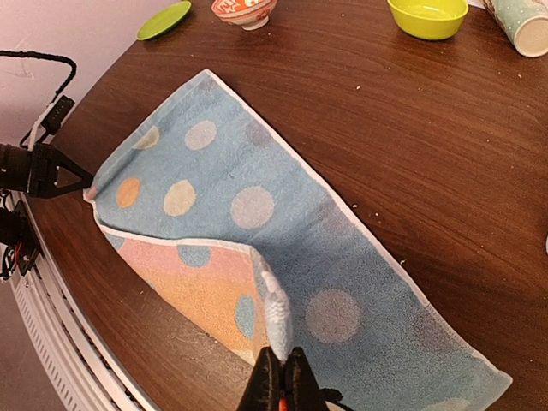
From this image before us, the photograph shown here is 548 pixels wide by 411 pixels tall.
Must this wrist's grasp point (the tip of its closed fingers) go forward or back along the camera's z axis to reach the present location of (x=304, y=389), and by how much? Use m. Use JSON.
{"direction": "back", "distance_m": 0.027}

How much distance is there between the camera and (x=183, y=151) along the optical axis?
350mm

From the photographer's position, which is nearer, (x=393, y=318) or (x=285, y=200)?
(x=393, y=318)

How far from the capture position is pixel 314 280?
239 mm

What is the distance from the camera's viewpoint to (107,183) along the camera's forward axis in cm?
37.2

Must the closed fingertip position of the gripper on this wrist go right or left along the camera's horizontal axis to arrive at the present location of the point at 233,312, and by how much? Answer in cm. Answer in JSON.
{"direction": "left", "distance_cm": 4.1}

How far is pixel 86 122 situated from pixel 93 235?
0.935 ft

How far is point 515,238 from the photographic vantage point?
0.648 feet

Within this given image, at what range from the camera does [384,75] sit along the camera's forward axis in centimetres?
31.2

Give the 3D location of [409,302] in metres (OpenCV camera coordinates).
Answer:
(0.106, 0.080, 0.209)

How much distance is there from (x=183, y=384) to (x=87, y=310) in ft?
0.55

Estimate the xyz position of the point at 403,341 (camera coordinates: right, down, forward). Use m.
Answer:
(0.099, 0.108, 0.197)

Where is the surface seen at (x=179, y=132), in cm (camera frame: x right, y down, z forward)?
(-13.3, -9.7, 36.9)

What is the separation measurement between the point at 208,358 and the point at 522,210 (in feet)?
1.06

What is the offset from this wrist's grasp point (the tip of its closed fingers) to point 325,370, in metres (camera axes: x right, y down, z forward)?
(0.036, 0.079, 0.113)

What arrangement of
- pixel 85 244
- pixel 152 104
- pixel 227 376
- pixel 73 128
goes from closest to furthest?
pixel 227 376
pixel 85 244
pixel 152 104
pixel 73 128

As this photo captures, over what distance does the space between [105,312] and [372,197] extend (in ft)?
1.06

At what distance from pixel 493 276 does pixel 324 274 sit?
0.493ft

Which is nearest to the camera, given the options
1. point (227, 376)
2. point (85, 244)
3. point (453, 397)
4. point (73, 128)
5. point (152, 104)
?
point (453, 397)

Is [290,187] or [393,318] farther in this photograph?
[290,187]

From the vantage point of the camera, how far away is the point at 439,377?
0.17 metres

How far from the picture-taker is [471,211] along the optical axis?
0.22m

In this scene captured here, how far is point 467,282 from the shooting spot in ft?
0.65

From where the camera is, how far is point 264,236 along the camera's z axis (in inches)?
10.56

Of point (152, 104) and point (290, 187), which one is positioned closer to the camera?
point (290, 187)

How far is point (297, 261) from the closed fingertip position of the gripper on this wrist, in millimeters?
159

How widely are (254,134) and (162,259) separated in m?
0.17
